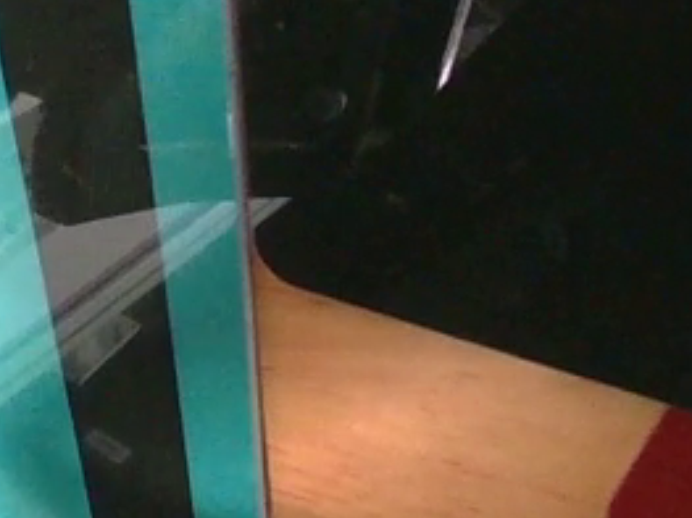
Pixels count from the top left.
Depth comparison between the surface at (117, 416) and the surface at (422, 219): which is farther? Answer: That's the surface at (117, 416).
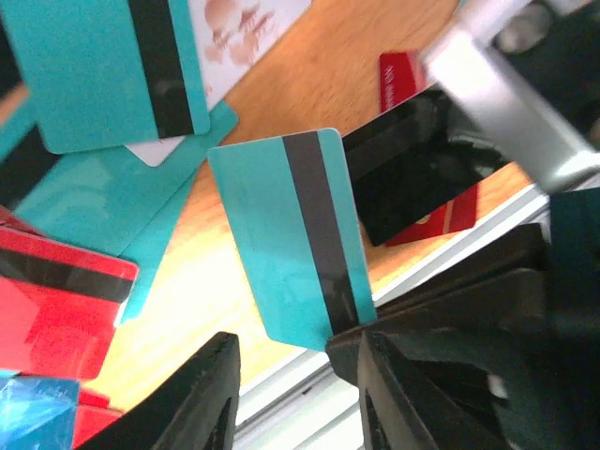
Depth comparison between the surface at (301, 127) and the surface at (387, 254): which is farther? Answer: That's the surface at (387, 254).
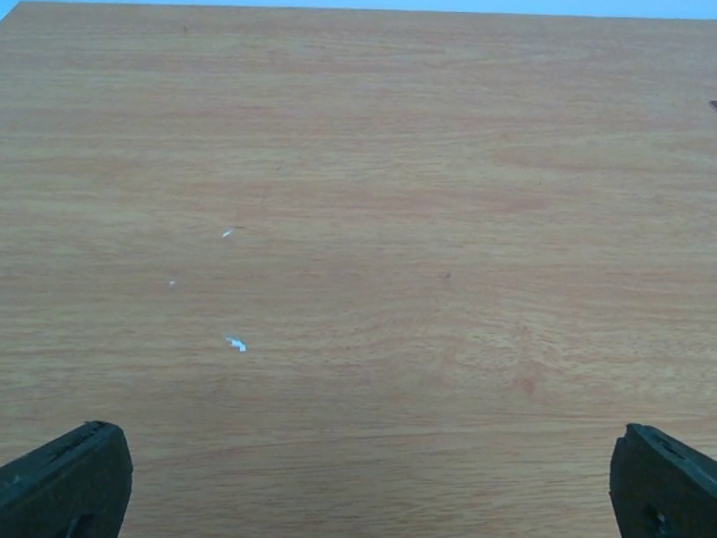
Depth comparison between the surface at (207, 44) and the surface at (351, 119): which is farther? Answer: That's the surface at (207, 44).
